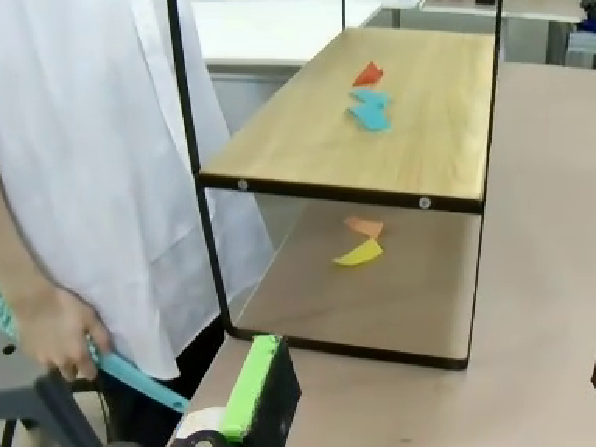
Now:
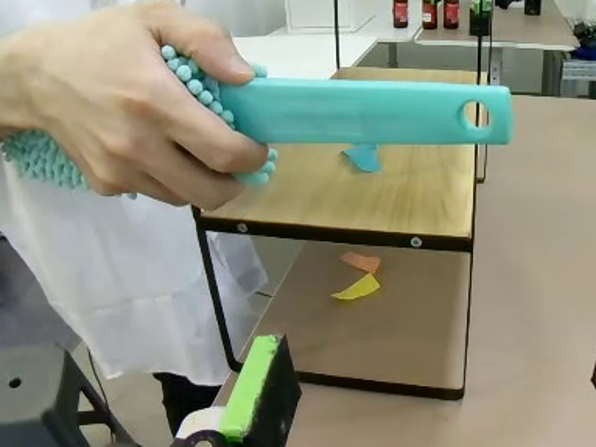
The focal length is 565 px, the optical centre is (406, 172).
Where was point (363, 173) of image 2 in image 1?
[370, 131]
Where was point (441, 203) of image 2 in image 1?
[451, 163]
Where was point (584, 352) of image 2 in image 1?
[591, 325]
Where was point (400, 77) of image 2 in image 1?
[409, 37]
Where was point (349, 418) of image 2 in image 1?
[349, 386]
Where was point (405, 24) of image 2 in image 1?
out of view
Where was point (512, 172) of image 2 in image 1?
[519, 139]
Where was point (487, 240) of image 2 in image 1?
[493, 207]
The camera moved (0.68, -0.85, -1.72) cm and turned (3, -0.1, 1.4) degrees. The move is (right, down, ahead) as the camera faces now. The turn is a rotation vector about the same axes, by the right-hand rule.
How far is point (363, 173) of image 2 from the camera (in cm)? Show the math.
Match in image 1: (370, 131)
Lens distortion: small
Without the rotation = (370, 131) rotated by (-3, 0.1, -1.4) degrees = (370, 162)
Parallax in y = 162 - 173 = -11 px
Pixels from centre = 162 - 172 = -10 px
Depth = (focal length * move down - pixels from centre * move ahead) / parallax = (565 * (-0.85) - (-10) * (-1.72)) / (-11) = (-480.25 - 17.2) / (-11) = -497.45 / (-11) = 45.2 cm
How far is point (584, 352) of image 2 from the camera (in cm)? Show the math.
Match in image 1: (591, 325)
Lens distortion: too large to triangulate
Depth by eye ~ 48.2 cm
